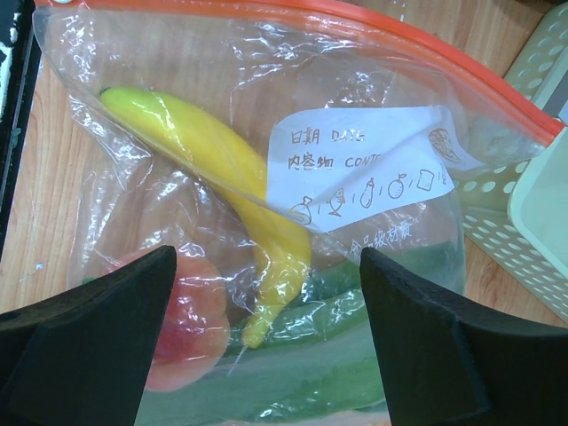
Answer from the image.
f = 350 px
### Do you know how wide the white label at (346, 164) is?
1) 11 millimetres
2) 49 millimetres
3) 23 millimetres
2)

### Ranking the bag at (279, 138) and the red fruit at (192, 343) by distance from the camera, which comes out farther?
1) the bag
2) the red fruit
2)

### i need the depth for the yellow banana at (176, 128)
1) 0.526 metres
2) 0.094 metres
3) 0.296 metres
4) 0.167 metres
4)

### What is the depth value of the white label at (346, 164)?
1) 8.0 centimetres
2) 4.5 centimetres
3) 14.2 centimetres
3)

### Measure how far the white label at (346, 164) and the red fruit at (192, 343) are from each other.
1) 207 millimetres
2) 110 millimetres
2)

